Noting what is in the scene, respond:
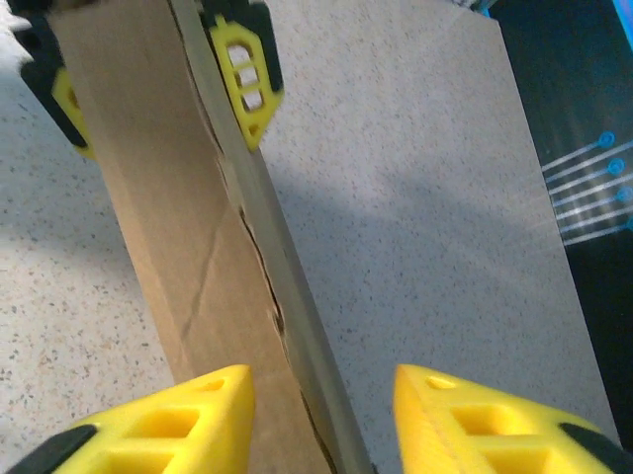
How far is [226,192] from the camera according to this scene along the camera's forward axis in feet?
0.406

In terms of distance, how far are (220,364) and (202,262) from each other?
0.034 m

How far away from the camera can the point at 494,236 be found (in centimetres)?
46.1

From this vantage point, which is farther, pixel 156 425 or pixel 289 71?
pixel 289 71

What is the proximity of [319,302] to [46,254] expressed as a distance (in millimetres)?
207

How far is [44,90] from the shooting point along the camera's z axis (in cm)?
15.4

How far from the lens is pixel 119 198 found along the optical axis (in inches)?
5.05

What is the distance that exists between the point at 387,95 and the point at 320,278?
0.799ft

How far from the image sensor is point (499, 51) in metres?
0.589

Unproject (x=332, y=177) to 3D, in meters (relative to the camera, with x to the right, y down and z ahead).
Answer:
(0.015, -0.063, 0.384)

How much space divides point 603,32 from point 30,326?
2.200 ft

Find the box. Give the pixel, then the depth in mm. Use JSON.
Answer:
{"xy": [169, 218], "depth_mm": 126}

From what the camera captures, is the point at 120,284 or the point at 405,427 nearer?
the point at 405,427

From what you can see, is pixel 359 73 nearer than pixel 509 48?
Yes

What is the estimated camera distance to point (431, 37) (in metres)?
0.525

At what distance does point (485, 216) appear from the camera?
0.465 meters

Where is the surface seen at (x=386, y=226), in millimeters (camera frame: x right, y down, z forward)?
(69, -15, 395)

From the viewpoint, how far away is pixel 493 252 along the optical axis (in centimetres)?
45.3
